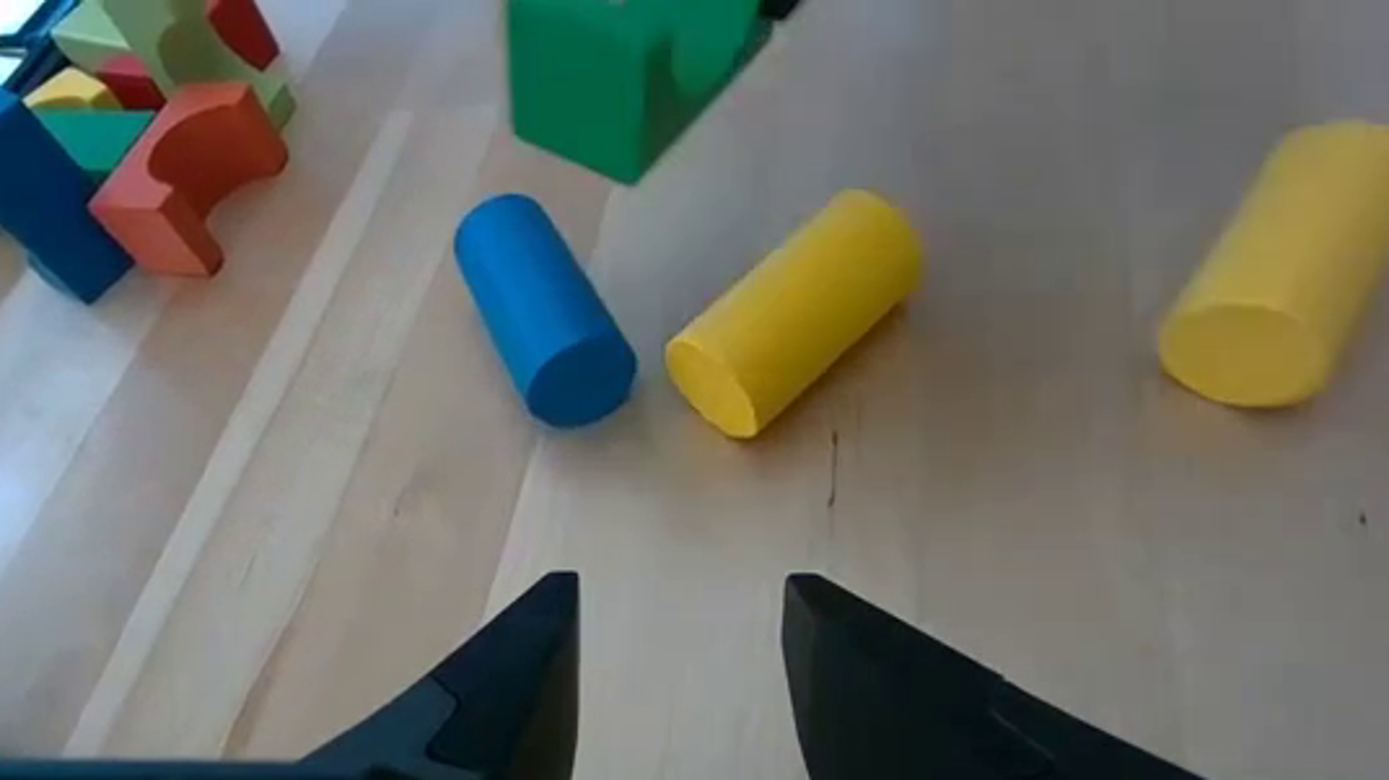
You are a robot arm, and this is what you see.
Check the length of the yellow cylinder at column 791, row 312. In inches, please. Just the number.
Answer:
2.6
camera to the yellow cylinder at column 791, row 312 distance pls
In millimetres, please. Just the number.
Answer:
188
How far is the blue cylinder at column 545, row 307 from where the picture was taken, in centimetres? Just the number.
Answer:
20.2
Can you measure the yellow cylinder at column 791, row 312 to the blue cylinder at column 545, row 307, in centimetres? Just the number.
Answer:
5.8
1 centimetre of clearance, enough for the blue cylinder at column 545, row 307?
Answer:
No
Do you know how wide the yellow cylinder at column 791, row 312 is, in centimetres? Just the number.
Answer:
2.8
